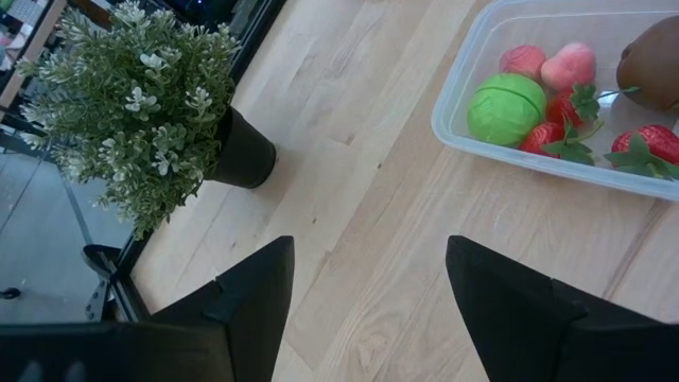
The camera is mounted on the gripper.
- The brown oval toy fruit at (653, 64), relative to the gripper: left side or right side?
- Right
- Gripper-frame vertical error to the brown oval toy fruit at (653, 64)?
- 5.9 centimetres up
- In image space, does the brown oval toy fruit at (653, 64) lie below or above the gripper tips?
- Above
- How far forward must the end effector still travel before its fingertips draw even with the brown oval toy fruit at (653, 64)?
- 10.4 centimetres
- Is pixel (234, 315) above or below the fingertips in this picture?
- Below
